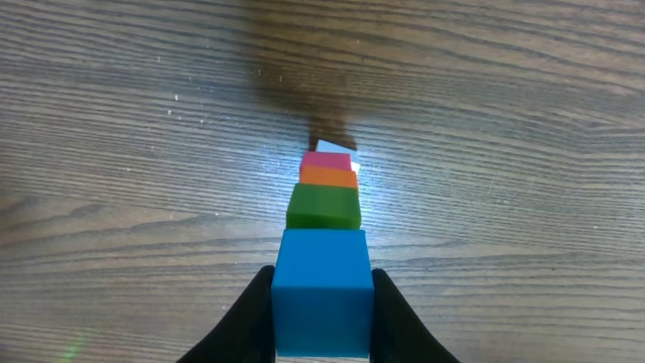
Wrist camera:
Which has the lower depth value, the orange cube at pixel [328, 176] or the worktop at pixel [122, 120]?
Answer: the orange cube
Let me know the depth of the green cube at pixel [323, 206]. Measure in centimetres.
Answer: 12.2 centimetres
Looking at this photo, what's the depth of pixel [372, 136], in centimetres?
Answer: 20.7 centimetres
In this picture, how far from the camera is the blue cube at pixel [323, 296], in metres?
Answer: 0.082 metres
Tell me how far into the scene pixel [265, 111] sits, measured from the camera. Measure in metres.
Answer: 0.203 metres
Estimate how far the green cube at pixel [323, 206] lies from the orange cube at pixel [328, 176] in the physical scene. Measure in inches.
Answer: 1.0 inches
